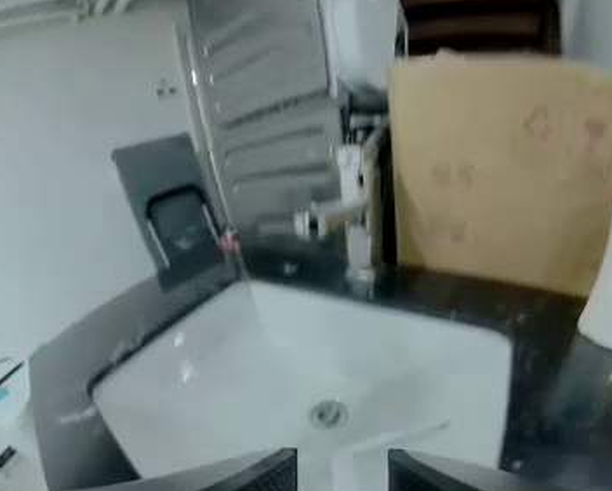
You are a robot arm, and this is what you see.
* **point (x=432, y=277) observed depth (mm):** 354
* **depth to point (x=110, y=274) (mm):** 1760
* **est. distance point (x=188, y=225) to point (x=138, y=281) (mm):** 578
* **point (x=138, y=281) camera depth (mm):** 1910
